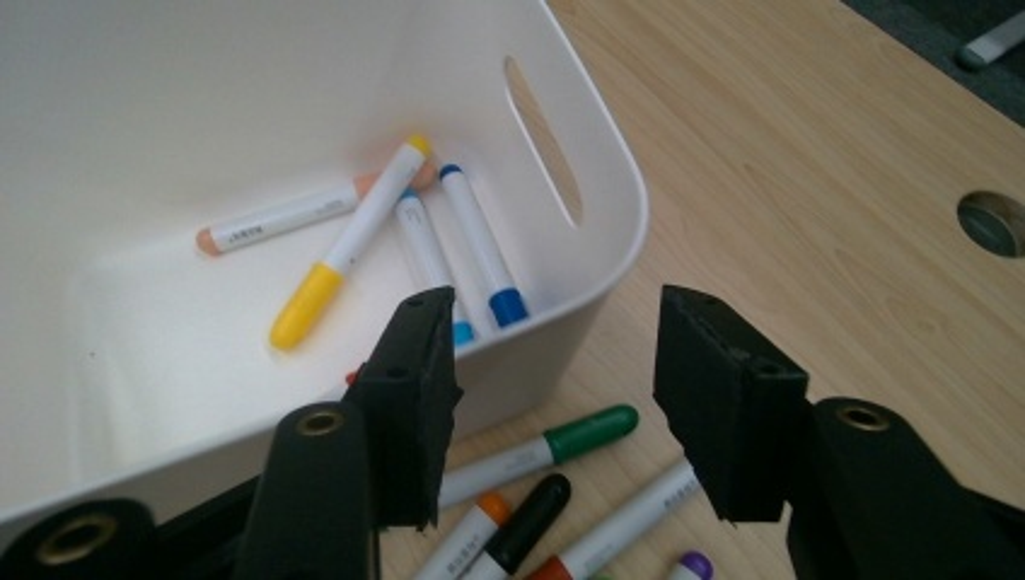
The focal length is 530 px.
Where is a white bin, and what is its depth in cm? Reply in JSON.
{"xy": [189, 109], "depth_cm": 24.0}
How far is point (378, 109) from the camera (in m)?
0.277
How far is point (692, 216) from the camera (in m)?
0.316
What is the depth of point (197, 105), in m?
0.239
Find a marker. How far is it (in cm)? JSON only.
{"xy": [300, 315], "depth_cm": 26.3}
